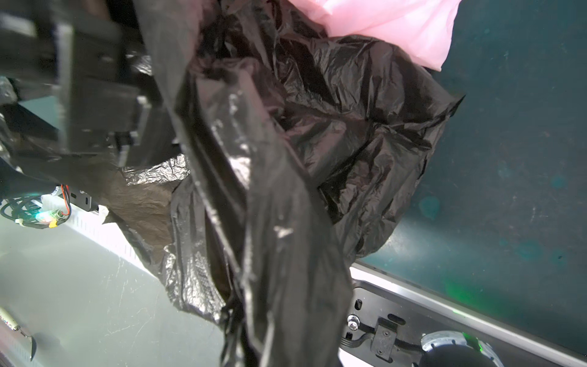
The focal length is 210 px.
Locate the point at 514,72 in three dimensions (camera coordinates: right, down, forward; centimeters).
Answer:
(16.7, -7.7, 15.7)

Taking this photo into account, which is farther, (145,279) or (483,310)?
(145,279)

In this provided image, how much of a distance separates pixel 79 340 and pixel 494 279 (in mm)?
654

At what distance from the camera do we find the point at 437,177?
0.179 m

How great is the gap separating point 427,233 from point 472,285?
0.054m

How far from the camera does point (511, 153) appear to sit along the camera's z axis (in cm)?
16.2

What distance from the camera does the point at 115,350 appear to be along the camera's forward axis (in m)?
0.355

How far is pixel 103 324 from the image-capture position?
360 mm

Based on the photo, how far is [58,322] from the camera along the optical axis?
0.411 meters

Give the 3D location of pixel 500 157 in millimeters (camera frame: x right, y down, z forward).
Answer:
(163, -17, 164)

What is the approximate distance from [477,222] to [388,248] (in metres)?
0.074

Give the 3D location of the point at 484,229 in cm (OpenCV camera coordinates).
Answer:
(15.8, 3.8, 17.2)

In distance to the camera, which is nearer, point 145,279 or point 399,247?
point 399,247

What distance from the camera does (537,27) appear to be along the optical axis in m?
0.151

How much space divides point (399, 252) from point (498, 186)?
0.094 metres

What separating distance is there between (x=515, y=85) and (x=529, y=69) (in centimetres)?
1.3

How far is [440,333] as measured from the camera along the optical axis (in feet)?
0.602

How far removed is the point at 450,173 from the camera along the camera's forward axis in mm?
176

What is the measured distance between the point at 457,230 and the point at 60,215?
57.8 centimetres

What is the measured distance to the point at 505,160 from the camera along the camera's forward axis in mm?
163
